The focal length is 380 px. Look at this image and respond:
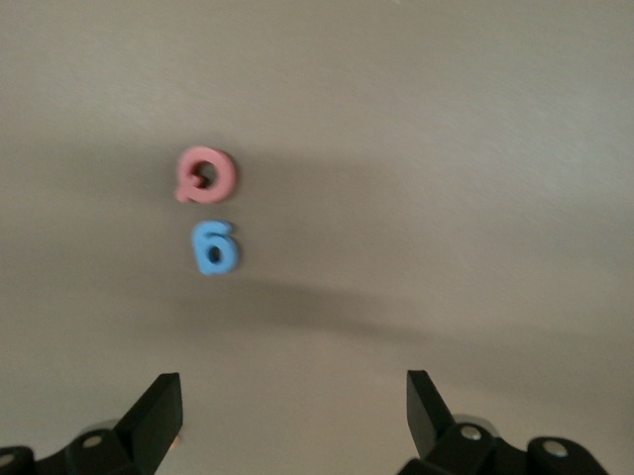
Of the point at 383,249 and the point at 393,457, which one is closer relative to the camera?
the point at 383,249

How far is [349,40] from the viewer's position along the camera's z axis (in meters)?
0.208

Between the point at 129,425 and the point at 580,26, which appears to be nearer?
the point at 129,425

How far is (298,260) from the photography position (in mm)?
236

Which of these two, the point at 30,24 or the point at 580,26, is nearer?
the point at 580,26

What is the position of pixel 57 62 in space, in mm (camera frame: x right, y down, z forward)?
(-159, -107, 231)

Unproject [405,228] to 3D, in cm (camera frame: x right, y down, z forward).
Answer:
(5.0, -0.6, 22.5)

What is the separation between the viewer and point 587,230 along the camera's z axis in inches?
8.40

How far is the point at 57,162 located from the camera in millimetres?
243

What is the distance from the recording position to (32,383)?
28.1cm

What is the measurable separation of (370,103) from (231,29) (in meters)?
0.089

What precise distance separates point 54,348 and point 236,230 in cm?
16.6

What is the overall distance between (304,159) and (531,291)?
15.4 centimetres

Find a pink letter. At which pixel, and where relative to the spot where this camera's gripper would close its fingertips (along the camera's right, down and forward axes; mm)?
(206,174), offset (-58, -99, 69)

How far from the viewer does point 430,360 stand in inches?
9.42

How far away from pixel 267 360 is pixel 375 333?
0.073 meters

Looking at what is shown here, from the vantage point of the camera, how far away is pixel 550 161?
0.208 meters

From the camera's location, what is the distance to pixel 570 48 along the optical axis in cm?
19.6
